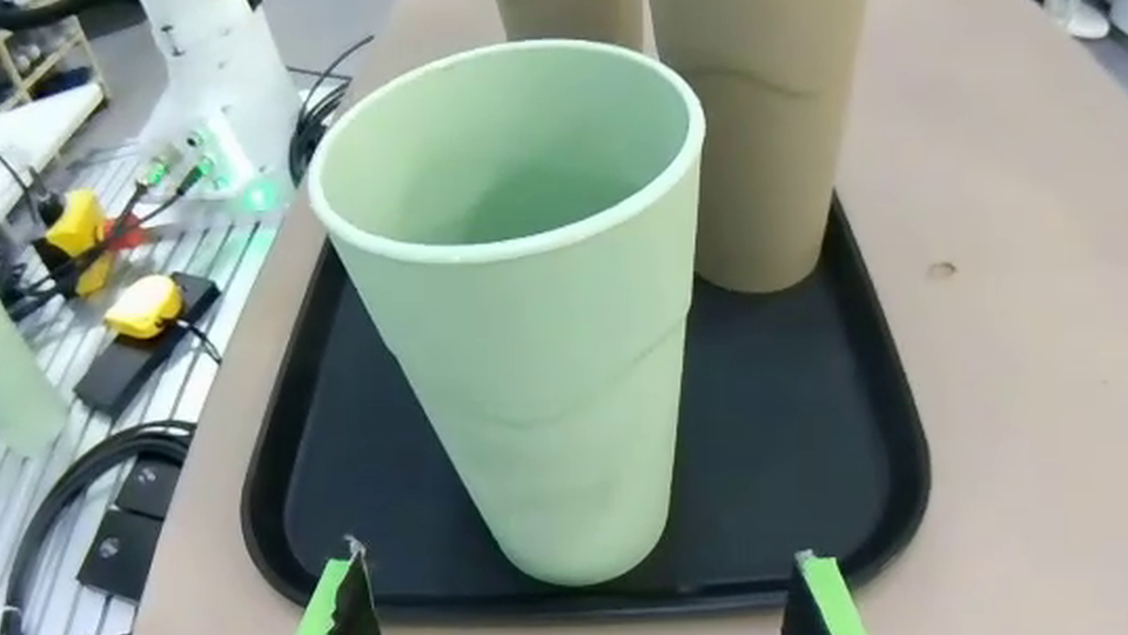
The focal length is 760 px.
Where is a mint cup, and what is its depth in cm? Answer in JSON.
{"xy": [505, 200], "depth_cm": 21.4}
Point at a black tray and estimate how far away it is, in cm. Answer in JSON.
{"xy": [803, 448], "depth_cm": 27.9}
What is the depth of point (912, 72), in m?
0.458
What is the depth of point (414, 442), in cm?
30.6
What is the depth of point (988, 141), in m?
0.399
